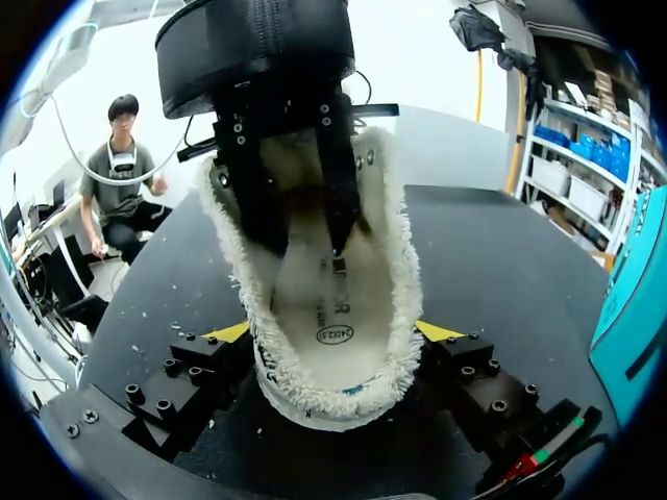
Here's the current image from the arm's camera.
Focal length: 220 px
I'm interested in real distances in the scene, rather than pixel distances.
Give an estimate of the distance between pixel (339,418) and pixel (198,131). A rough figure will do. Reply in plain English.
167 cm
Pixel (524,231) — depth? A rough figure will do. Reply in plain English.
About 24 cm from the camera.
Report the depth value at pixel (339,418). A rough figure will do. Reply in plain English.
That's 6 cm.
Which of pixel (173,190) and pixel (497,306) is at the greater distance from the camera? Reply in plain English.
Pixel (173,190), I'd say.
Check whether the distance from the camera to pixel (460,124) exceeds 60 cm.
no
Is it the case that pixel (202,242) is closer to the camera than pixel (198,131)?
yes
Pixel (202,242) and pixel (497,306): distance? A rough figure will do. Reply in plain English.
It's about 28 cm.
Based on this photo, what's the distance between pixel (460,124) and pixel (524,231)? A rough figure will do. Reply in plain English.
22 cm
